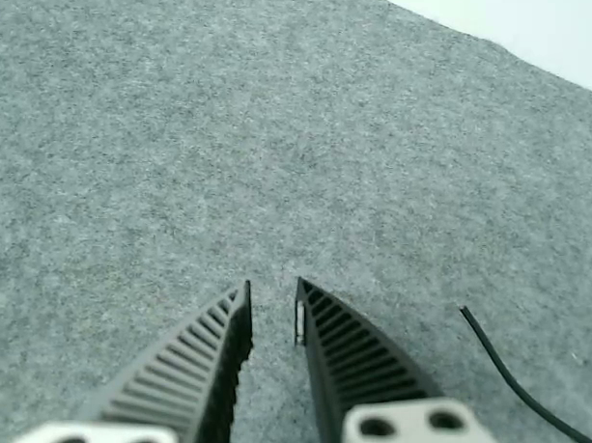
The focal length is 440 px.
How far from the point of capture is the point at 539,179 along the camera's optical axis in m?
0.279

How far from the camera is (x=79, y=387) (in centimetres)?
18.4

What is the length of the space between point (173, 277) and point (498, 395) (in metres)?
0.165

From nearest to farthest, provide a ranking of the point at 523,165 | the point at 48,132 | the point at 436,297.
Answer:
the point at 436,297
the point at 48,132
the point at 523,165

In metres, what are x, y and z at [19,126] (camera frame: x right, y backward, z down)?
(-0.156, -0.248, -0.053)

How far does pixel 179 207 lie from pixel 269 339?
0.086 metres

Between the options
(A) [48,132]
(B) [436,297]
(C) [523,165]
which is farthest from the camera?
(C) [523,165]

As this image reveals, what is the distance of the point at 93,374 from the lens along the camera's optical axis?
0.616 ft

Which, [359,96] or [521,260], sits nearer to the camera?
[521,260]

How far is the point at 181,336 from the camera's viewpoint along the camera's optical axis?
99mm

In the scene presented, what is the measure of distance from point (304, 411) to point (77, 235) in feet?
0.454

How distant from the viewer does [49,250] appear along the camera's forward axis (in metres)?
0.213

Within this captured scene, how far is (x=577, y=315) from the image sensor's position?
0.764ft

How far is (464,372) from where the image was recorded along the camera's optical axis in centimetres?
20.9

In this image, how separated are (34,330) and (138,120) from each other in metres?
0.130

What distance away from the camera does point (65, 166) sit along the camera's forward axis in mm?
238

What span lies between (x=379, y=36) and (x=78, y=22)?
0.701ft

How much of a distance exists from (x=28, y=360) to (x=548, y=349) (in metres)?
0.244

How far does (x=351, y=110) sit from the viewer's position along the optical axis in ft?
0.953

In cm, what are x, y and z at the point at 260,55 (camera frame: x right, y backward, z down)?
(-2.5, -30.6, -11.6)

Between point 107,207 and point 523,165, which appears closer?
point 107,207

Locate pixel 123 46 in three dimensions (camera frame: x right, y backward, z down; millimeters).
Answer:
(-115, -292, -116)
